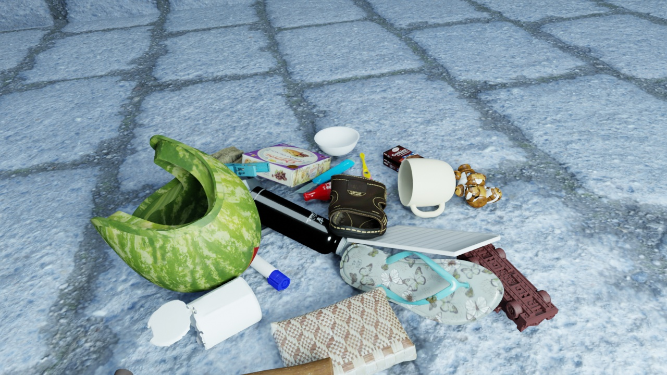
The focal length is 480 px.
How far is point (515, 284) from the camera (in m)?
0.713
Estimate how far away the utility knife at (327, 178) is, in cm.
107.2
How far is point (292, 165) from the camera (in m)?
1.058
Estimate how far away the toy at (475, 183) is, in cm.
97.6
